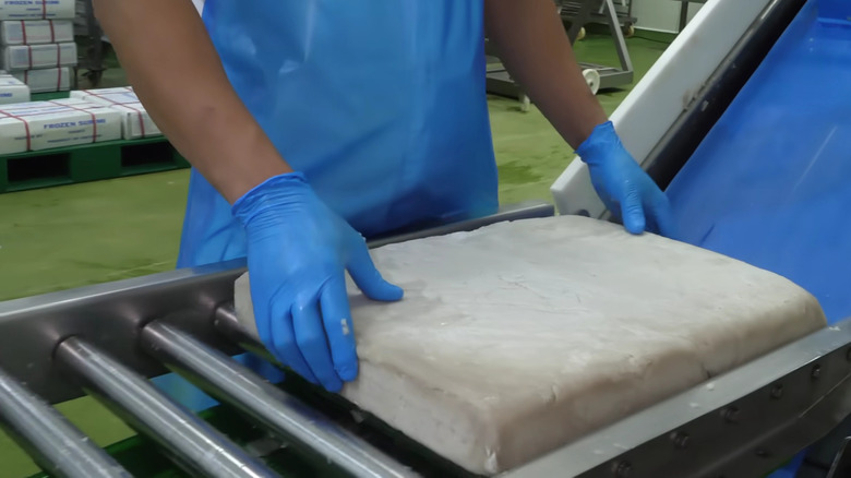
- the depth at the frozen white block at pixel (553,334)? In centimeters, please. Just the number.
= 113.0
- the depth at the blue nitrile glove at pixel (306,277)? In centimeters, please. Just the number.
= 116.5
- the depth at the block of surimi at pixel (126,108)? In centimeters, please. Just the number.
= 399.0
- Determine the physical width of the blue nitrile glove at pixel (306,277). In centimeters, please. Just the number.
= 11.4
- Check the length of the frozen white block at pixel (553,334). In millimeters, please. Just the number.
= 505
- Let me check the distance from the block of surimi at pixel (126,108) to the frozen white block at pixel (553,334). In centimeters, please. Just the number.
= 308.2
